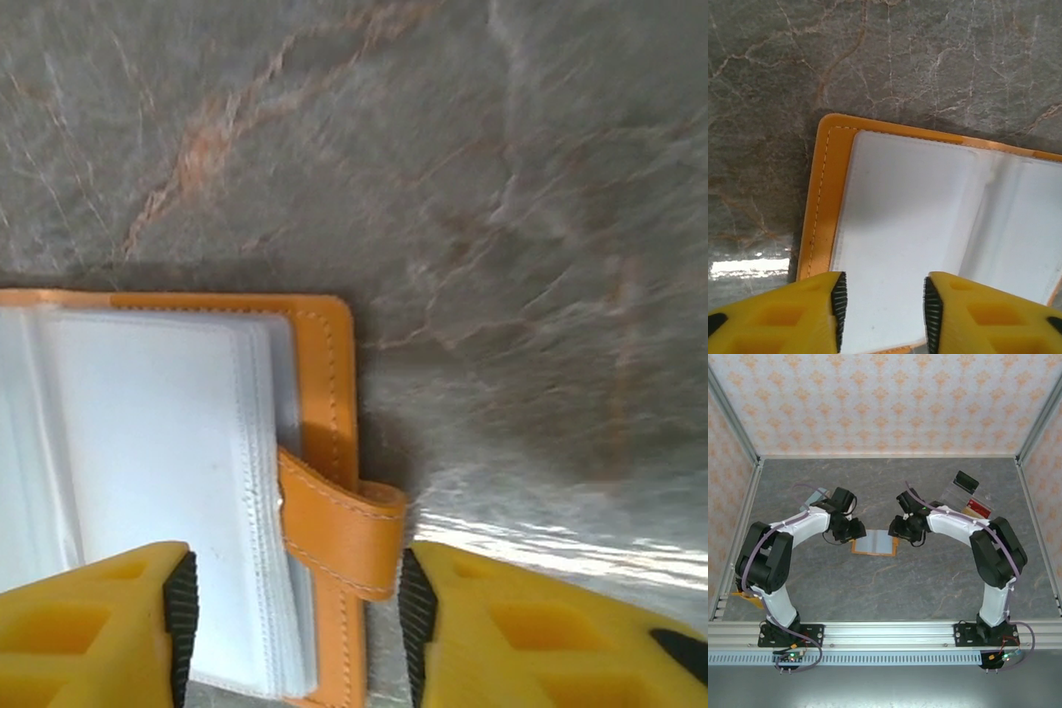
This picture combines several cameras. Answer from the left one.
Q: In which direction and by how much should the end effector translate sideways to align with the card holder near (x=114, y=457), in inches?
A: The arm's lateral step to align the jaws with the card holder near (x=114, y=457) is 1.7 inches left.
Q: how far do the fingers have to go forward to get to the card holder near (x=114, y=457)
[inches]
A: The along-axis distance from the fingertips to the card holder near (x=114, y=457) works out to 1.7 inches.
